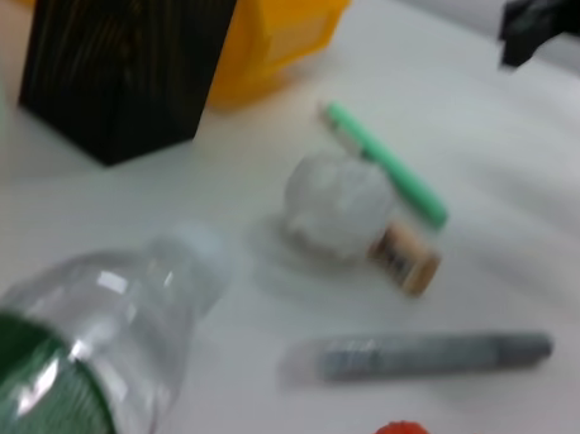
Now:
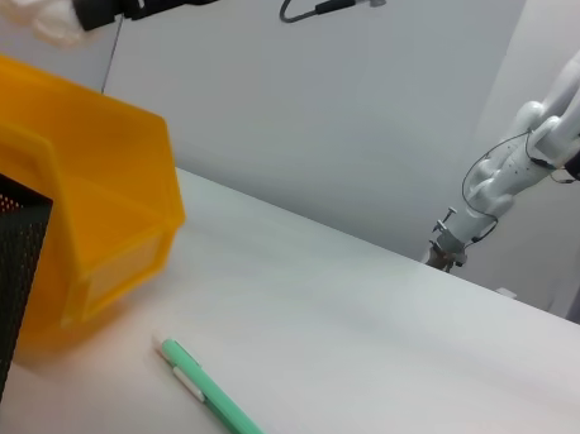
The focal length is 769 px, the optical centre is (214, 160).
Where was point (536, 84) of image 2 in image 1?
out of view
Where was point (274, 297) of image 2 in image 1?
[430, 89]
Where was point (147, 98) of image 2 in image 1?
out of view
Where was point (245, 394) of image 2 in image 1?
[399, 156]
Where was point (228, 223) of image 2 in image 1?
[388, 25]
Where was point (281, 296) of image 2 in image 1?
[437, 89]
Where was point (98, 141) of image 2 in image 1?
out of view
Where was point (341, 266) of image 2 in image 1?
[498, 71]
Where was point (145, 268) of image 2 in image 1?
[314, 44]
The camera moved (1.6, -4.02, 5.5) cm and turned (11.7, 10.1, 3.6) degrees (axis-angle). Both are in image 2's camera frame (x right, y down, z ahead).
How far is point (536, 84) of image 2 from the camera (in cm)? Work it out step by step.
Same point in image 1: out of view, so can't triangulate
Estimated depth ≈ 243.5 cm
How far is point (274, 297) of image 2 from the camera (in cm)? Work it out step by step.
Same point in image 1: (430, 89)
Lens distortion: small
With the camera's turn undone = (430, 89) rotated by (-11.7, -10.1, -3.6) degrees = (289, 238)
Shift in y = 238 - 297 = -59 px
Pixels from centre = 238 - 160 = 78 px
Depth = (focal length · move down - pixels from centre · move ahead) / shift = (769 · (-4.02) - 78 · 5.5) / (-59) = (-3091.38 - 429) / (-59) = -3520.38 / (-59) = 59.7 cm
